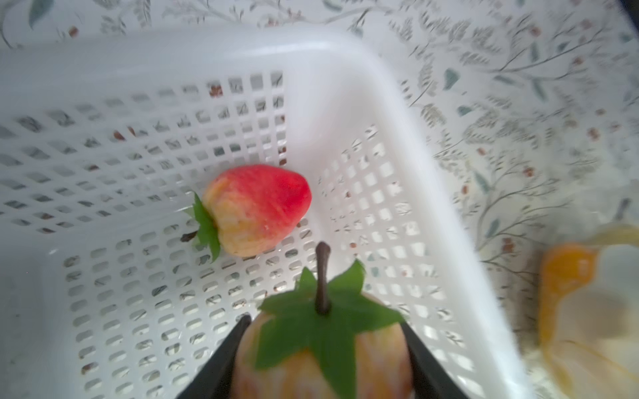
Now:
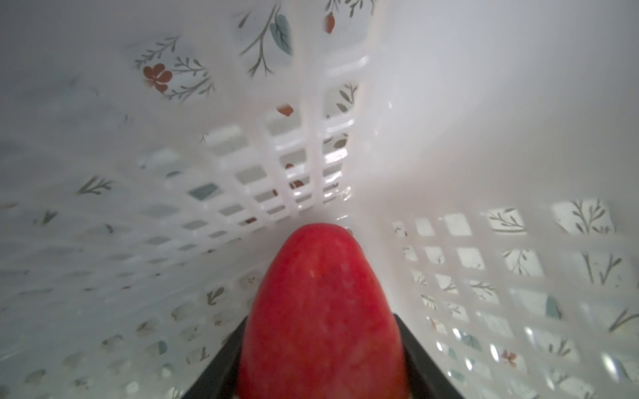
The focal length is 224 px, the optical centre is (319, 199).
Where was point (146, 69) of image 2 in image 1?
[212, 87]
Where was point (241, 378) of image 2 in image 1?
on the gripper
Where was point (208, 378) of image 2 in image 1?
on the gripper
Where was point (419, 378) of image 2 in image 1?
on the gripper
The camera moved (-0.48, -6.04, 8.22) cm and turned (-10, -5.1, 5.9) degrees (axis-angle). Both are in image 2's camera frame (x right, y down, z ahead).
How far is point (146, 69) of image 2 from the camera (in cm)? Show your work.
Match in image 1: (212, 87)
Lens distortion: small, but non-square pixels can throw off triangulation
Depth: about 11.3 cm
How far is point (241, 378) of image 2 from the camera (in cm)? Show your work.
Match in image 1: it moves with the camera, so can't triangulate
Depth: about 6.4 cm
